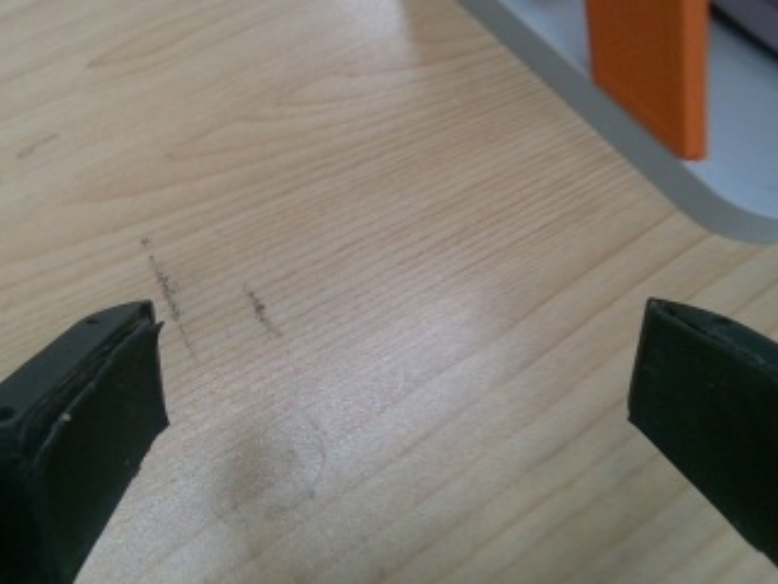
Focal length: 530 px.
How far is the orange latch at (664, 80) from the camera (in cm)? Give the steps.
Physical size ≈ 3.0 cm
Edge pixels: (594, 80), (706, 80)
Apparent size = 706 − 594 = 112 px
Distance from the camera = focal length × physical size ÷ apparent size = 530 × 3.0 ÷ 112 = 14.2 cm
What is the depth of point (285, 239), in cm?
15.4
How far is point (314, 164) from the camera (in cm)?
16.5
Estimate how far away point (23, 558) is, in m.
0.06
